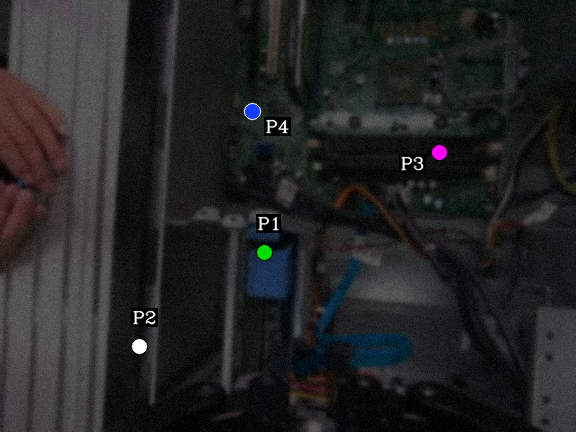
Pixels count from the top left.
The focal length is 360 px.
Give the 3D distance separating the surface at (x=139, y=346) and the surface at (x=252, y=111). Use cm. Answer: 23.9
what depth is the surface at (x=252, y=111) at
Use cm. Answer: 35.0
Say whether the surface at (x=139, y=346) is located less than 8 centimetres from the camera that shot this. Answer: No
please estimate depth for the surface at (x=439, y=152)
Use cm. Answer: 30.8
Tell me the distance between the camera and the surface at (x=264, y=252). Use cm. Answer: 19.8
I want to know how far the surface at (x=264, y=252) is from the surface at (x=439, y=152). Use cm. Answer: 19.8
